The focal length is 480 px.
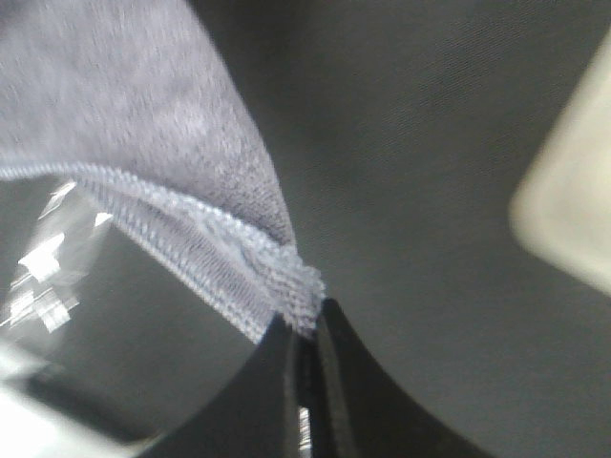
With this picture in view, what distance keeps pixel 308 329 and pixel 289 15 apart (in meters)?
0.300

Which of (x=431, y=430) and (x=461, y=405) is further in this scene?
(x=461, y=405)

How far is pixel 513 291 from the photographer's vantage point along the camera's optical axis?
335 millimetres

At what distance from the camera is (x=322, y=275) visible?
1.129ft

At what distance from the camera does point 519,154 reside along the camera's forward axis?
1.103 feet

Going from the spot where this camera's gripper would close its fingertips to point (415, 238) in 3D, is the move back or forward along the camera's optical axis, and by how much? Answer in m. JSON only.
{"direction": "forward", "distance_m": 0.220}

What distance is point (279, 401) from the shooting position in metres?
0.075

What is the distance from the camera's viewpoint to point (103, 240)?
1.169ft

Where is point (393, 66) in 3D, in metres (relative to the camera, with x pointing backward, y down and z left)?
(-0.344, -0.105, -0.063)

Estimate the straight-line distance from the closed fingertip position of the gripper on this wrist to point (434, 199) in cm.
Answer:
24.1

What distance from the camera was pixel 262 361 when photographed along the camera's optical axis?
87 millimetres

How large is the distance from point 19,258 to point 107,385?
0.115 meters

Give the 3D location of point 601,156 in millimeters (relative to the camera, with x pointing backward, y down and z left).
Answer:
(-332, -39, -203)

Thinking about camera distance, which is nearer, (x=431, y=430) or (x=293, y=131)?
(x=431, y=430)

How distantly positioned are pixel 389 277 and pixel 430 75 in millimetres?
146

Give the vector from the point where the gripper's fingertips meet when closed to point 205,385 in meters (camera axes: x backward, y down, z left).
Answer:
(-0.227, 0.095, 0.073)

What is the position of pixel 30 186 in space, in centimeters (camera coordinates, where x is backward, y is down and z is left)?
(-36.1, -1.9, 20.6)

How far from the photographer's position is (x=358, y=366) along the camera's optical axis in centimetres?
8.5

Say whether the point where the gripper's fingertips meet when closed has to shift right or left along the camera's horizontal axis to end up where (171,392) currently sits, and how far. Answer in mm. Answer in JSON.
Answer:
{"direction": "left", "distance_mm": 98}

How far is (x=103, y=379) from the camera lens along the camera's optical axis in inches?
13.88

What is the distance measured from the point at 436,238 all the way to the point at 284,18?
7.61 inches

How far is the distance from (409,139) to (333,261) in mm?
103

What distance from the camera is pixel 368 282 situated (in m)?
0.342
